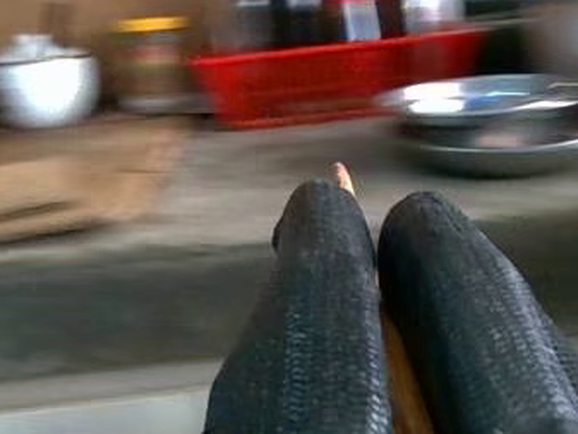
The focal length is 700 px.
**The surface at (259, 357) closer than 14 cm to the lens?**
yep

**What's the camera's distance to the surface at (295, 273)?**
7.2 cm

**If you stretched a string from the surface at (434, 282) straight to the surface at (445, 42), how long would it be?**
67.5 cm

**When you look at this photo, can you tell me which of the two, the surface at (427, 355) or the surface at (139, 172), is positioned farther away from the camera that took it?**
the surface at (139, 172)

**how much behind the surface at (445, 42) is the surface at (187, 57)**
20.1 cm

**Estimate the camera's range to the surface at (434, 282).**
7.2 cm

